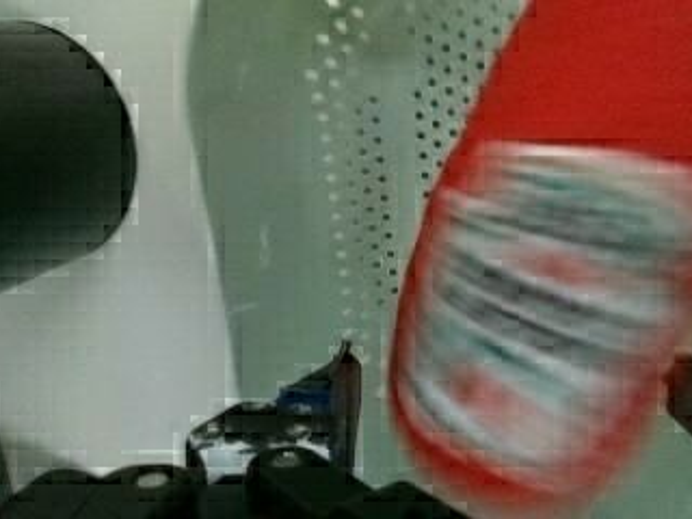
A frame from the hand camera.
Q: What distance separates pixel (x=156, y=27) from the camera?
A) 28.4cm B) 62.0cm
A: A
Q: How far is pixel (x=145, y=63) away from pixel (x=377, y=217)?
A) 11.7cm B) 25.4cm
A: A
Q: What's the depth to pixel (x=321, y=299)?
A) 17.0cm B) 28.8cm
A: B
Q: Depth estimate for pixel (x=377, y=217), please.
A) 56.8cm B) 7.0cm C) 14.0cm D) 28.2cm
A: D
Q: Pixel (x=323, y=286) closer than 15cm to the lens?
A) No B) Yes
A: A
